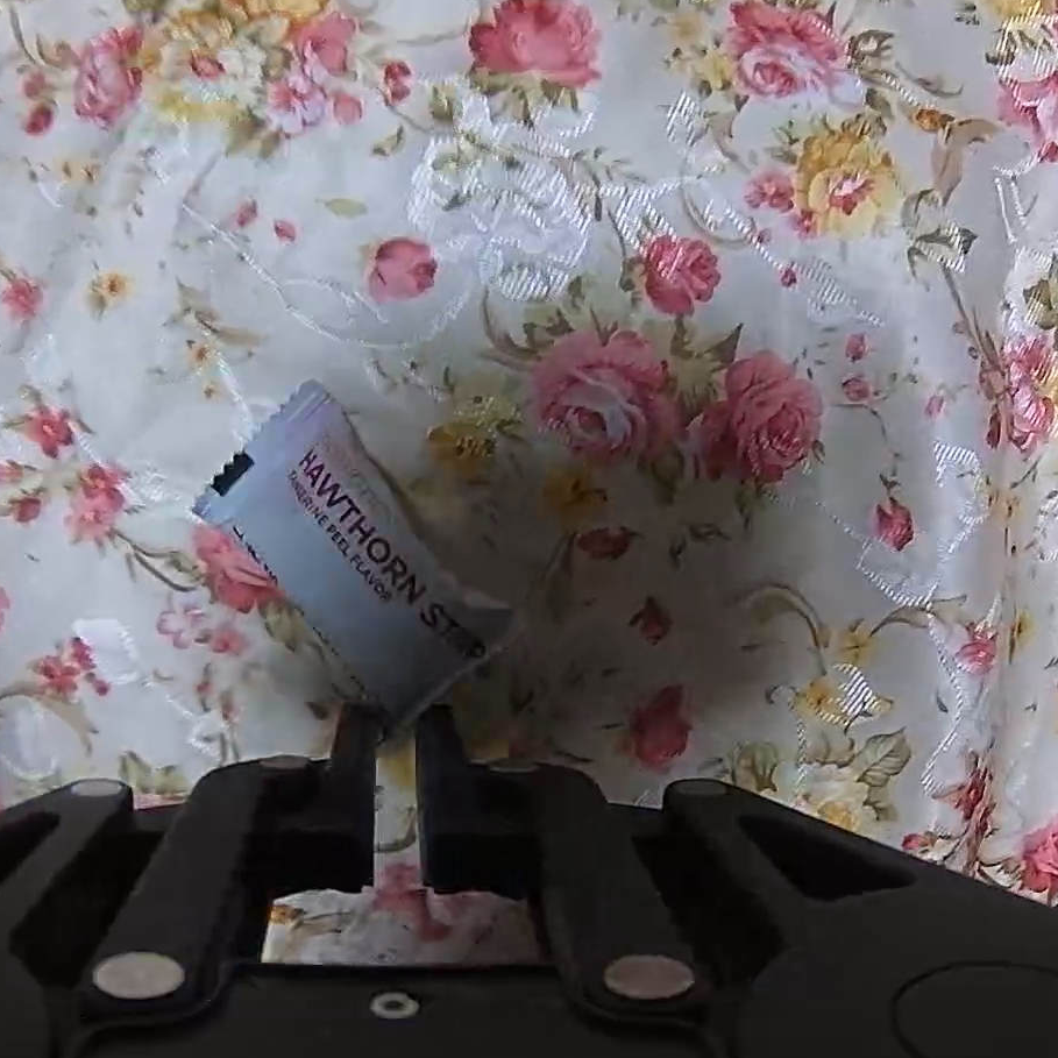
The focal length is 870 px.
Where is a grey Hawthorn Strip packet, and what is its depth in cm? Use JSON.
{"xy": [304, 495], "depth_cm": 15.6}
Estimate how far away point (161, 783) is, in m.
0.189
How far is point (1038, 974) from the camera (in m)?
0.047
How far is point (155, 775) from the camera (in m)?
0.189
